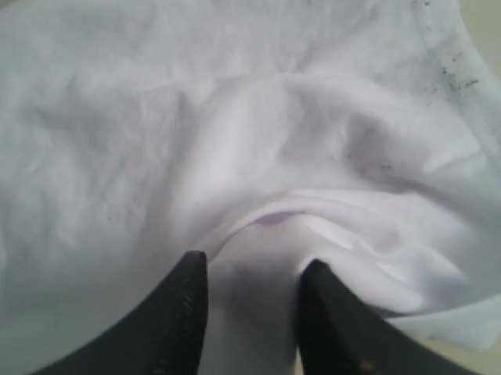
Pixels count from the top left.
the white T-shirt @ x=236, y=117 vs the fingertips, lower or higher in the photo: Higher.
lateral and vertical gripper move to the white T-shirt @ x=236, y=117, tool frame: Left 6 millimetres, up 25 millimetres.
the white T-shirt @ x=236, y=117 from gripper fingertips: 114 millimetres.
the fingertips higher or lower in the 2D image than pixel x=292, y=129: Lower.
